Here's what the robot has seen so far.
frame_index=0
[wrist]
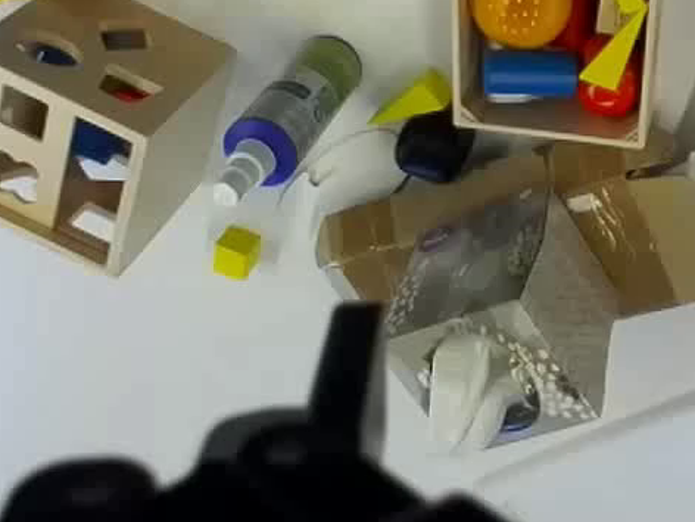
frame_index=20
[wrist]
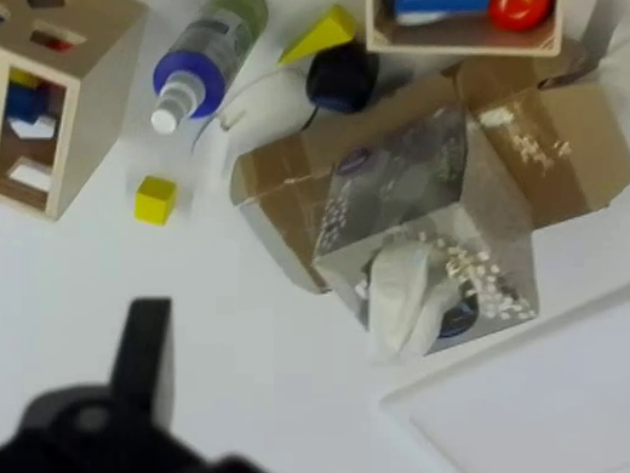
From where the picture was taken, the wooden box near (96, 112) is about 693 mm away.
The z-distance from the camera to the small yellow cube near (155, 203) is 826 mm.
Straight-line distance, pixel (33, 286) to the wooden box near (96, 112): 325 mm.
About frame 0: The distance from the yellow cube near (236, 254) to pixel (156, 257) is 97 mm.
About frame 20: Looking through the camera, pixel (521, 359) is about 872 mm away.
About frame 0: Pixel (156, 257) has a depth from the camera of 1005 mm.
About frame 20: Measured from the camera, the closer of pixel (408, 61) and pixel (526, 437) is pixel (408, 61).
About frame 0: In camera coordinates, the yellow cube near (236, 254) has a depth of 946 mm.
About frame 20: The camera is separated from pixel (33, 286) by 946 mm.
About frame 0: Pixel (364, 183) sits 882 mm from the camera.
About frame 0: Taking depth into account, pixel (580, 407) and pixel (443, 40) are 281 mm apart.
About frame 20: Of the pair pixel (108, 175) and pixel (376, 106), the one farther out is pixel (108, 175).
